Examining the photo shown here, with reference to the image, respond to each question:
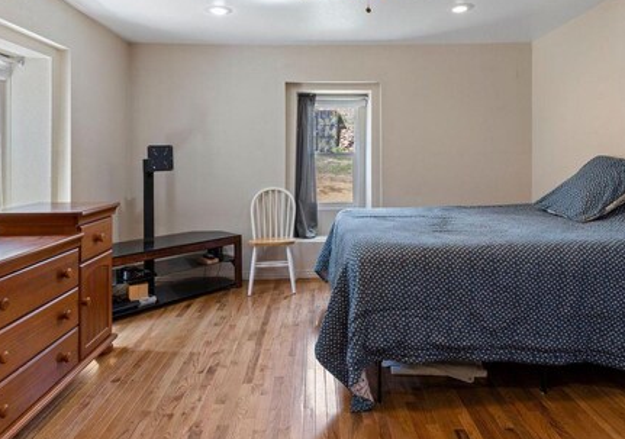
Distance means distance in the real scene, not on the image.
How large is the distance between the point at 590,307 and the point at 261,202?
311 centimetres

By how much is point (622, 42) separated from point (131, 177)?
416 centimetres

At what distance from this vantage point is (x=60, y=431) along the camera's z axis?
2017 millimetres

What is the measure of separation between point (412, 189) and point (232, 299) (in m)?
2.00

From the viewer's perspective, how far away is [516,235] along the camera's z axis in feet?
7.90

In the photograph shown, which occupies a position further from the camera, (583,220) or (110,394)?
(583,220)

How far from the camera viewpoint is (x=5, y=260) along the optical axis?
5.81ft

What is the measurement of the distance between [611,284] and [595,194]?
3.12 feet

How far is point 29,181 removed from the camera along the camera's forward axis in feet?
10.8

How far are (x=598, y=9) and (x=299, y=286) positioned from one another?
3237mm

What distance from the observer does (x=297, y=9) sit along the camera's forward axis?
343 centimetres

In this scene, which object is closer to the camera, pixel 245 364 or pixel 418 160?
pixel 245 364

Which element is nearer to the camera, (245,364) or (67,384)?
(67,384)

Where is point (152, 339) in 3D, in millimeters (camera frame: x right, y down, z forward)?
(-1025, 775, 3090)

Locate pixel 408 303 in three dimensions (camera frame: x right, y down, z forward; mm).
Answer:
(432, 377, 2101)

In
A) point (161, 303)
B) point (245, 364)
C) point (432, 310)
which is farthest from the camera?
point (161, 303)

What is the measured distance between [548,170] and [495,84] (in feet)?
3.25

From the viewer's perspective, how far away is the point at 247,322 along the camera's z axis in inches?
134

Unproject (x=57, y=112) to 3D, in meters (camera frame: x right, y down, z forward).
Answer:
(-1.80, -0.76, 3.39)

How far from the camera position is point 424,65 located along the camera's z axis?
450cm

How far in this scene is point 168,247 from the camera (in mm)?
3818

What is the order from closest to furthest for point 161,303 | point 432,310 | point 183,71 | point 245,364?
point 432,310 < point 245,364 < point 161,303 < point 183,71

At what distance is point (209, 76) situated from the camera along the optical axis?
14.9 ft
